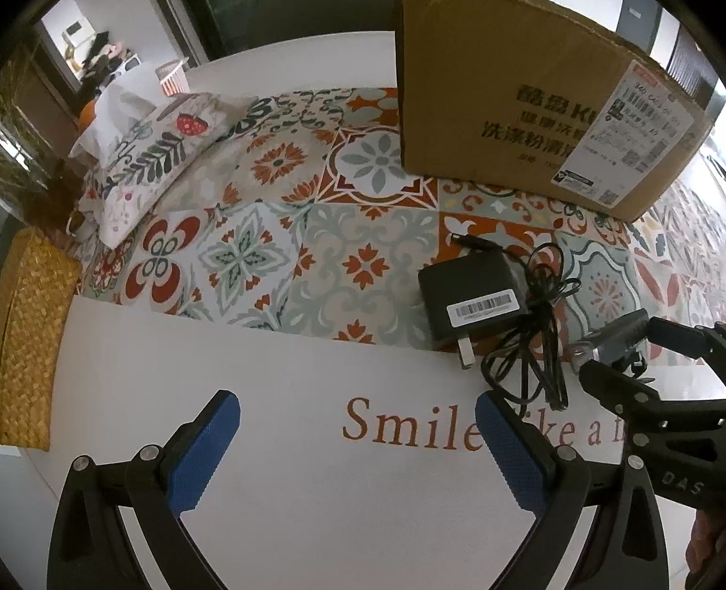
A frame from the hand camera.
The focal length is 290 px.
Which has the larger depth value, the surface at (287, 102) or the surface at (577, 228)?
surface at (287, 102)
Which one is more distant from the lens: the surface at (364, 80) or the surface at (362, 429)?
surface at (364, 80)
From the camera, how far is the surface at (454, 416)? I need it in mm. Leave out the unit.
146
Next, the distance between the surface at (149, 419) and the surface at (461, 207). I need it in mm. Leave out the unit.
284
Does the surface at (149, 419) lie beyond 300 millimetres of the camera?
No
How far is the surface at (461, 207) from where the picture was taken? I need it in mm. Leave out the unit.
197
